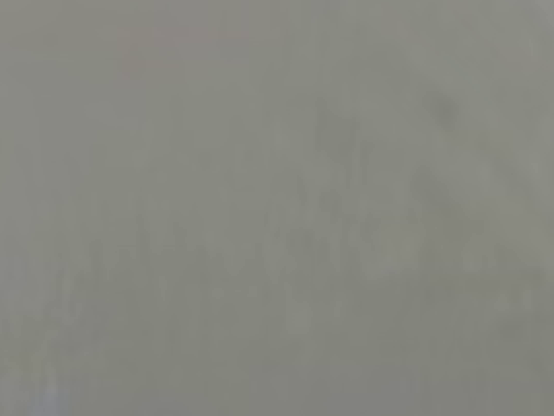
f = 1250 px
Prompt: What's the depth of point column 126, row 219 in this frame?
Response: Approx. 43.9 centimetres.

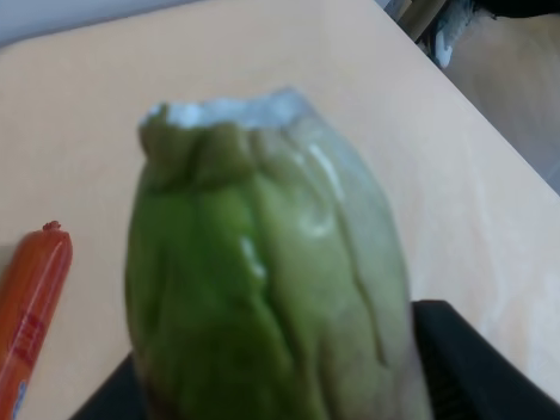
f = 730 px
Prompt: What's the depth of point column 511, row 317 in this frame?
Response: Approx. 54.5 centimetres.

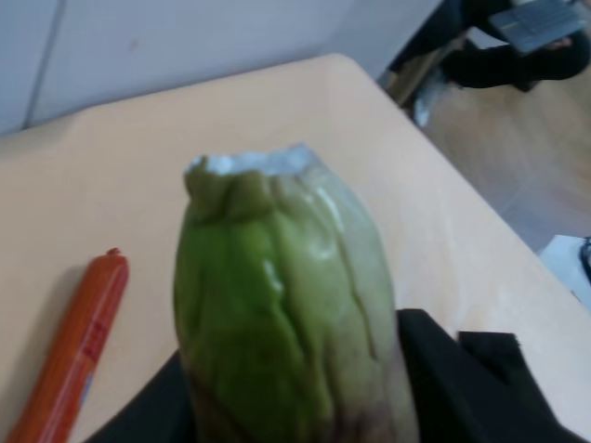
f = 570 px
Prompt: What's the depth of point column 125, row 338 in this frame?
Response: Approx. 35.4 centimetres.

